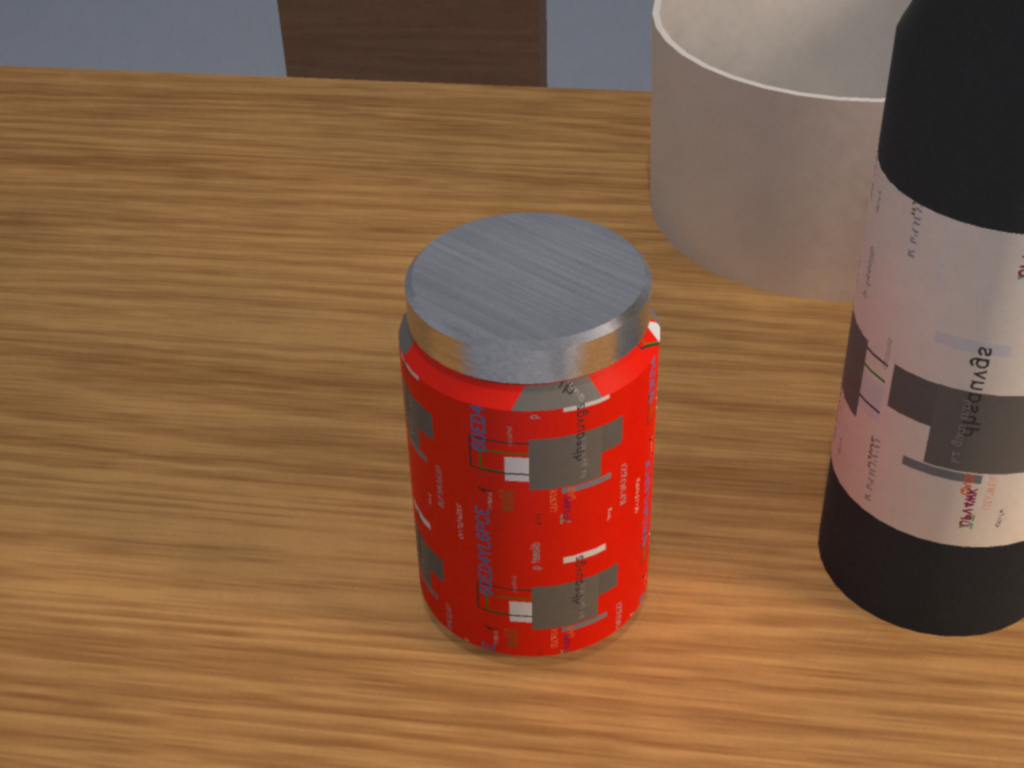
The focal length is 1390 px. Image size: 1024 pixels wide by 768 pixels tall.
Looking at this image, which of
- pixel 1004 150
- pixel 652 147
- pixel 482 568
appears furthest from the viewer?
pixel 652 147

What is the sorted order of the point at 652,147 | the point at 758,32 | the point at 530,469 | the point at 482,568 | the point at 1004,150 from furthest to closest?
the point at 758,32, the point at 652,147, the point at 482,568, the point at 530,469, the point at 1004,150

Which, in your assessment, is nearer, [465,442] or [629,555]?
[465,442]

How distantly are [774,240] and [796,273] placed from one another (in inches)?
0.71

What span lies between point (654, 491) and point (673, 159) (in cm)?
17.6

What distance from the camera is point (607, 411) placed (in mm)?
386

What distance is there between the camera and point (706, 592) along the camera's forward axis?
46.5cm

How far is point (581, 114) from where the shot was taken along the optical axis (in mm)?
745

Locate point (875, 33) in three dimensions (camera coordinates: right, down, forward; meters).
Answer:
(0.180, -0.174, 0.690)

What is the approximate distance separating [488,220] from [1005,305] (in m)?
0.149

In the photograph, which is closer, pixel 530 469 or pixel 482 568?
pixel 530 469

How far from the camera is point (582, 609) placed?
1.406ft

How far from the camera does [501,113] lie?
0.748m

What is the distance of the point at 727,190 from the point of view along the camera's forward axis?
1.934 ft

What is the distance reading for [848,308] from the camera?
1.952 ft

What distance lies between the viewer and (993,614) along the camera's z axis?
0.443 meters

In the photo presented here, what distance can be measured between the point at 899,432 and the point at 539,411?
0.112 m

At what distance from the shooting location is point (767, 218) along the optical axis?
1.920 feet

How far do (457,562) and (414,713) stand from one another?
0.049 metres

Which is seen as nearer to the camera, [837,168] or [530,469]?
[530,469]

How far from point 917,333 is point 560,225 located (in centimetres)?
10.7

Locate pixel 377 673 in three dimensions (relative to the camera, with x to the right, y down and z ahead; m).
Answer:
(-0.043, 0.092, 0.441)

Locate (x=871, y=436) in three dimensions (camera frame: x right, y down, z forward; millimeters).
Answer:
(109, 16, 422)
